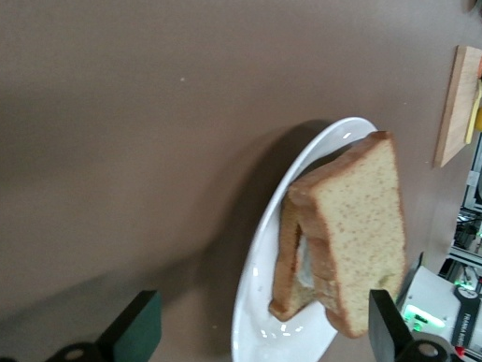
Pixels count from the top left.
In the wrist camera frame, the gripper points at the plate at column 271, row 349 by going down.
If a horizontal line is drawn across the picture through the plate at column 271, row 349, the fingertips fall above it.
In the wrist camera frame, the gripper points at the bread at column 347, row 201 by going up.
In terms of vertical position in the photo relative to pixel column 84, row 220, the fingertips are further down.
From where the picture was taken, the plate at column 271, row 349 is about 11.1 in away.
